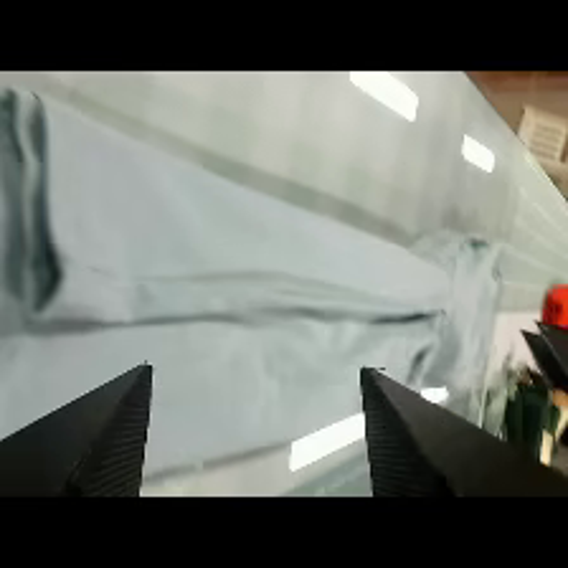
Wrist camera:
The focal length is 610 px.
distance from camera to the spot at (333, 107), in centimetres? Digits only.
37.9
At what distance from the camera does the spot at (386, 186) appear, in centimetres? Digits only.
46.7
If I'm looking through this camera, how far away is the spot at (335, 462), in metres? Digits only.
0.472
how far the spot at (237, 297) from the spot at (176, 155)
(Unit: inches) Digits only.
3.5
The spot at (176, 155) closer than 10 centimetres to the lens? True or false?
False
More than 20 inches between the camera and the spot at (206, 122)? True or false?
False
